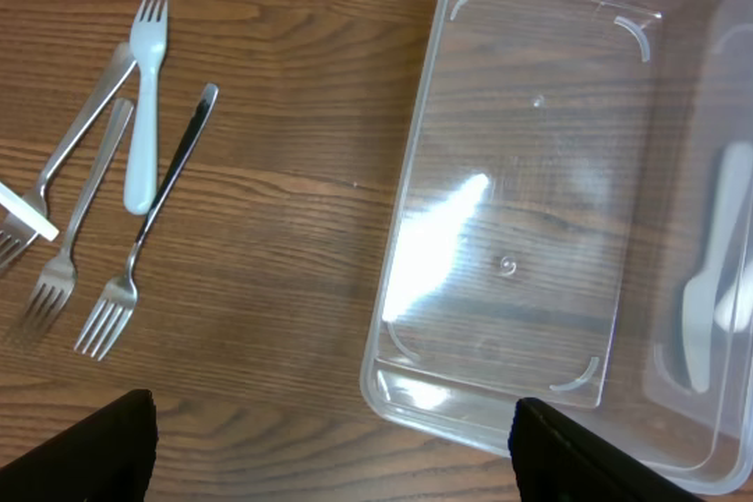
Do we move right or left to line up with the metal fork at 113,311?
Answer: I'm going with left.
how far is the white plastic utensil at 735,169 off the gripper centerline, left or right?
Answer: Looks like 284 mm right.
How far off is the metal fork at 113,311 from whoever took this picture?
Answer: Depth: 306 mm.
is the gripper right of the white plastic fork at 149,21
Answer: Yep
